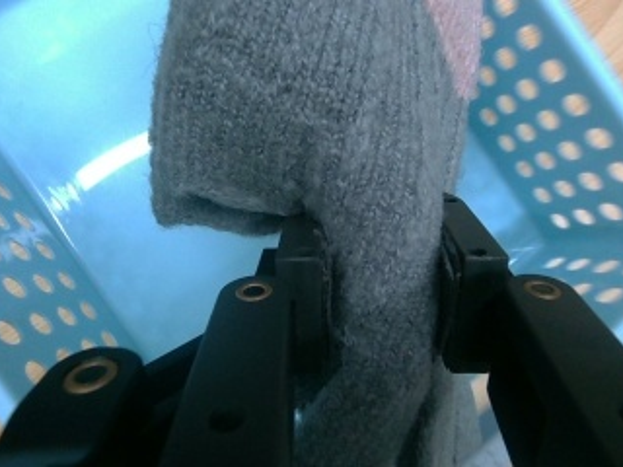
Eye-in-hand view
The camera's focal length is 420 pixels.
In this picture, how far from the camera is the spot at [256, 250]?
20.4 centimetres
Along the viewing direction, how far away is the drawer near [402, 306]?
Drawer not found
